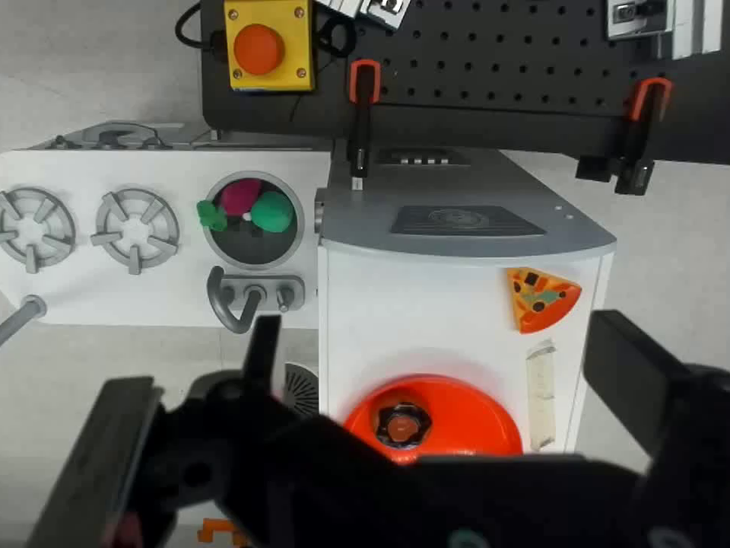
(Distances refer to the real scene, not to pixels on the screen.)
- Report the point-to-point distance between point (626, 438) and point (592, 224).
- 1.30 m.
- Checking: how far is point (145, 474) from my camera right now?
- 0.09 m.
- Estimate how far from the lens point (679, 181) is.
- 1.31 m.
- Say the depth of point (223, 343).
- 1.48 m.
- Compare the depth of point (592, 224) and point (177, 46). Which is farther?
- Point (177, 46).
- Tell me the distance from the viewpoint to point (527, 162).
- 1.29 m.
